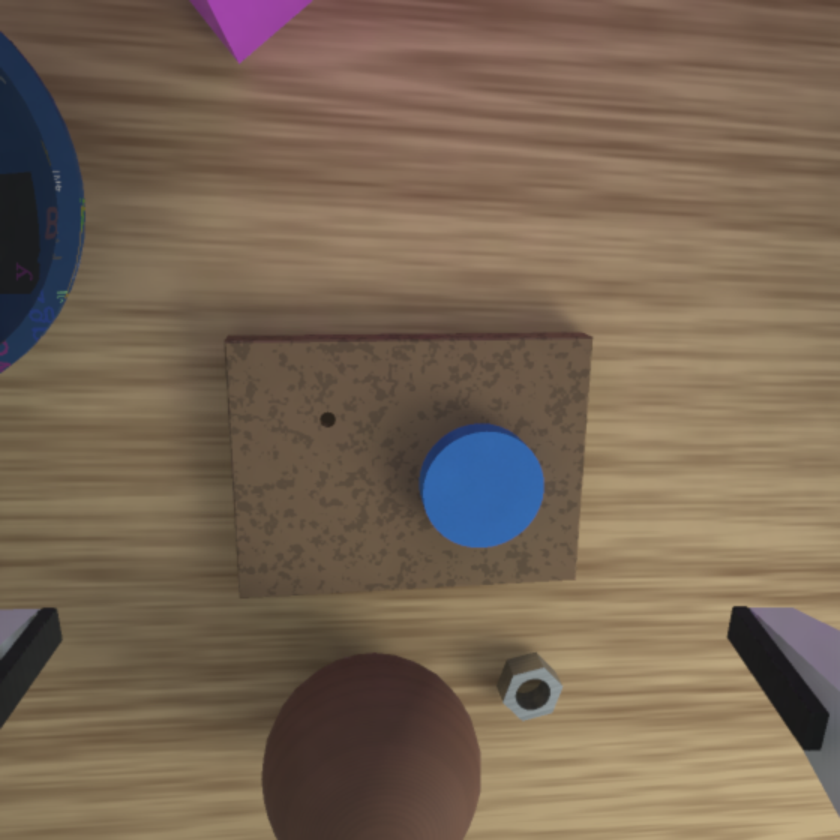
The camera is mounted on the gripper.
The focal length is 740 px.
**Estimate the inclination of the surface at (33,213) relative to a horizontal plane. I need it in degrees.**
40°

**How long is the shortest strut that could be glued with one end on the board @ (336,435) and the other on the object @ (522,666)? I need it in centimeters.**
2.8 cm

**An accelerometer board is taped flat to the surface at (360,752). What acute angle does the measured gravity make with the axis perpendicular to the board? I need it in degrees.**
50°

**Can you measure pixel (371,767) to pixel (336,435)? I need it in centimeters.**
7.8 cm

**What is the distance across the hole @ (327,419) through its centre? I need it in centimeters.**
0.4 cm

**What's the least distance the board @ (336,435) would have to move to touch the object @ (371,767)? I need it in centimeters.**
1.6 cm

